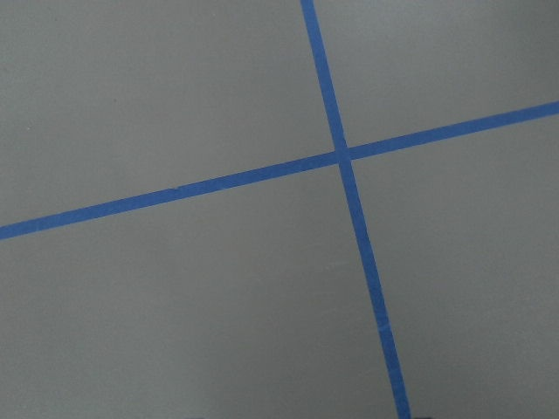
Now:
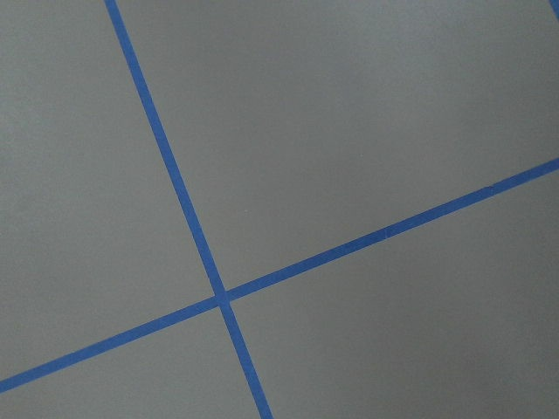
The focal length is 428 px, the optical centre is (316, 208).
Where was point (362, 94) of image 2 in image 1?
[56, 54]
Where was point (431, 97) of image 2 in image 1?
[137, 69]
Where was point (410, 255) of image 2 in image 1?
[74, 250]
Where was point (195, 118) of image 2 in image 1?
out of view
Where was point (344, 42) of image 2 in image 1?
out of view
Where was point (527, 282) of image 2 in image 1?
[204, 301]
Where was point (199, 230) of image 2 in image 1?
out of view
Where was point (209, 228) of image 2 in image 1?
out of view
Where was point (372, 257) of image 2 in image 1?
[29, 245]
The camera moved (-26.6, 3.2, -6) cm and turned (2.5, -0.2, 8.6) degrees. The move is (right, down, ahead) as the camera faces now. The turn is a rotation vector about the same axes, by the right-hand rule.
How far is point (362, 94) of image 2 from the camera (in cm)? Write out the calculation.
Match in image 1: (56, 54)
Lens distortion: small
Corrected for the turn = (56, 54) rotated by (-2.5, 0.2, -8.6) degrees = (43, 115)
Parallax in x = 43 - 362 = -319 px
Pixels from centre = 43 - 316 = -273 px
Depth = (focal length * move right - pixels from centre * move ahead) / parallax = (428 * (-26.6) - (-273) * (-6)) / (-319) = (-11384.8 - 1638) / (-319) = -13022.8 / (-319) = 40.8 cm
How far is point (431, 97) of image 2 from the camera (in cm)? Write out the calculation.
Match in image 1: (137, 69)
Lens distortion: small
Corrected for the turn = (137, 69) rotated by (-2.5, 0.2, -8.6) degrees = (124, 117)
Parallax in x = 124 - 431 = -307 px
Pixels from centre = 124 - 316 = -192 px
Depth = (focal length * move right - pixels from centre * move ahead) / parallax = (428 * (-26.6) - (-192) * (-6)) / (-307) = (-11384.8 - 1152) / (-307) = -12536.8 / (-307) = 40.8 cm
